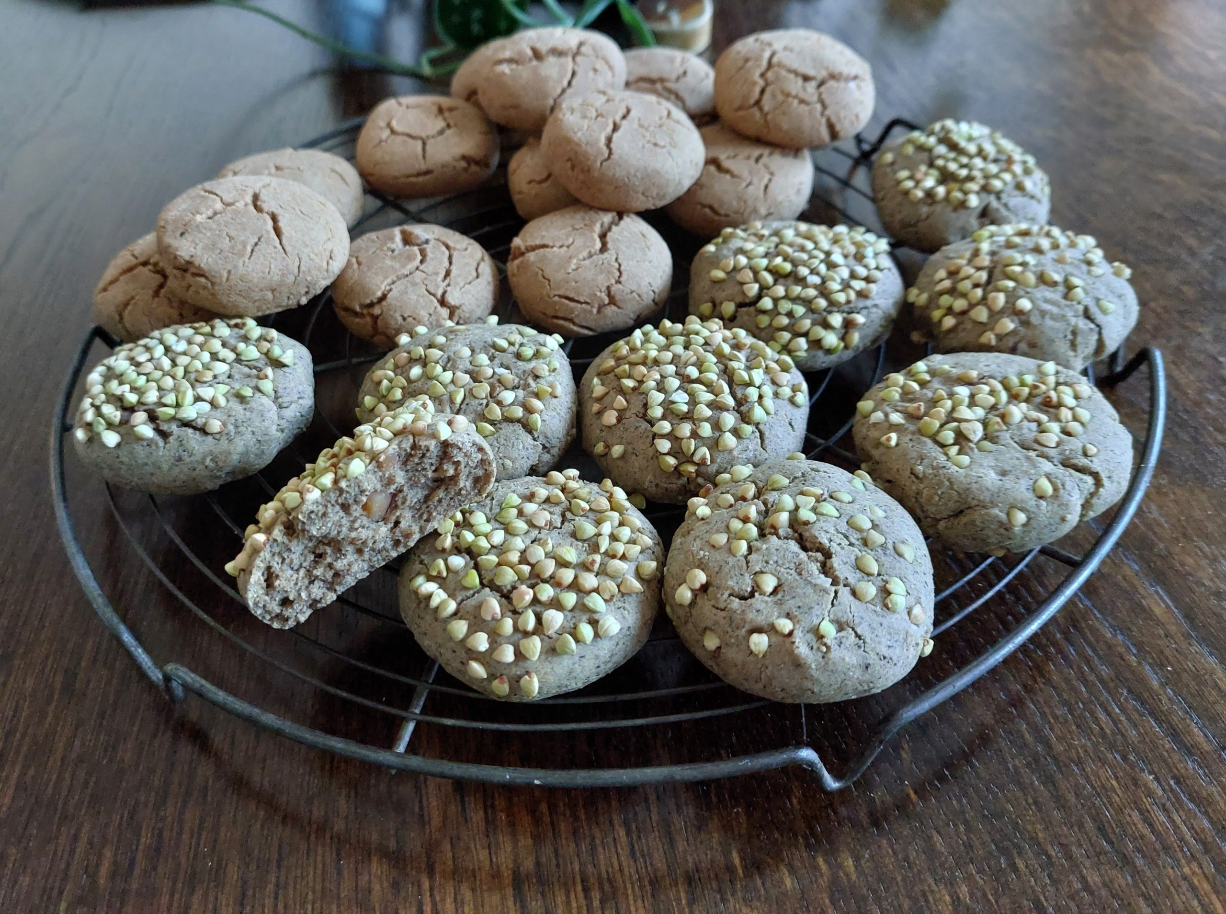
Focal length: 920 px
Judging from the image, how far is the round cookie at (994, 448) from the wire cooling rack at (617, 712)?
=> 12.3 cm
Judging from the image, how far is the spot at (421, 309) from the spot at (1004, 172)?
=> 20.9 cm
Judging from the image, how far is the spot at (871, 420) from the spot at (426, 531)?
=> 12.7 cm
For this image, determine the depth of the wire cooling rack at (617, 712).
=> Close to 24.6 cm.
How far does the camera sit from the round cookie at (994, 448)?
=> About 24.7 cm from the camera.
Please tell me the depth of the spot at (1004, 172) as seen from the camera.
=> 32.7 cm.
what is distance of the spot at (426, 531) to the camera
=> The spot at (426, 531) sits about 23.6 cm away.
